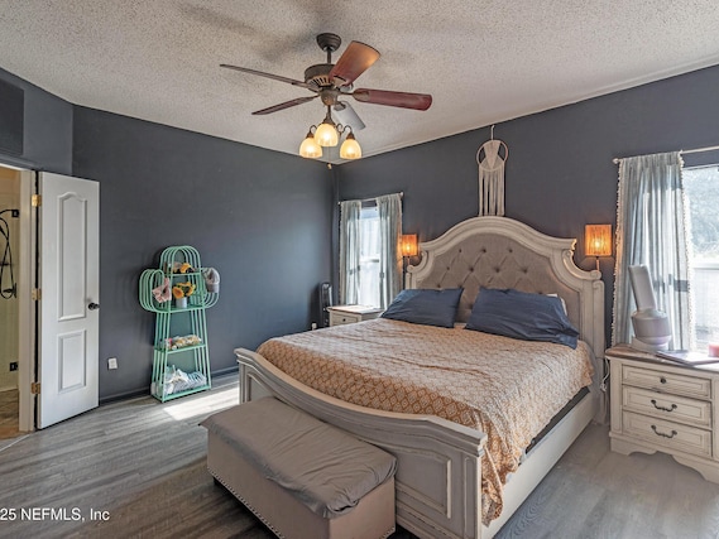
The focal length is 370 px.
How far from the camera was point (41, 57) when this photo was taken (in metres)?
2.71

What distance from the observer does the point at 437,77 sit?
9.40ft

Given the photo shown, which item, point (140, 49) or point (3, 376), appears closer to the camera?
point (140, 49)

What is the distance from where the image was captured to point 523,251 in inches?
135

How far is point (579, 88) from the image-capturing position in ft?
9.85

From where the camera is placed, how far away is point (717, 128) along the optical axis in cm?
254

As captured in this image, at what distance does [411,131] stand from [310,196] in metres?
1.80

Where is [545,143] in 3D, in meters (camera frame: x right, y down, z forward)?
(1.76, -1.19, 3.43)

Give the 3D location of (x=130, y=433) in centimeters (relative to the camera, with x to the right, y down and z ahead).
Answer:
(-184, 133, 307)

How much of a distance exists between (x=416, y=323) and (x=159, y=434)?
7.75 feet

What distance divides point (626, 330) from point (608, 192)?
3.78 feet

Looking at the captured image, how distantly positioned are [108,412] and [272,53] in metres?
3.40

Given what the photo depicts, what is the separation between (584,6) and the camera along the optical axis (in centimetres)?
201

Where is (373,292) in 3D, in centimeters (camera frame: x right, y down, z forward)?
(20, 31, 502)

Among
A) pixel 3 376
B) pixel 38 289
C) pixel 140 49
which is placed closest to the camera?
pixel 140 49

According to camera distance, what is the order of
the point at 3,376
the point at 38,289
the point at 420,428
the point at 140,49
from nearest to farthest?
the point at 420,428, the point at 140,49, the point at 38,289, the point at 3,376

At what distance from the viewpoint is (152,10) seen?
2157 millimetres

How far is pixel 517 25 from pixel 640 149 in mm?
1550

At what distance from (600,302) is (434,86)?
2257 mm

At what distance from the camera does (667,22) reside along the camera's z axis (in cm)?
212

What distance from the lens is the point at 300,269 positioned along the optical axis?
206 inches

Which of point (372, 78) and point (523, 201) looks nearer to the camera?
point (372, 78)

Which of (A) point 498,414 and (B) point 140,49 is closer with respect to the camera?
(A) point 498,414
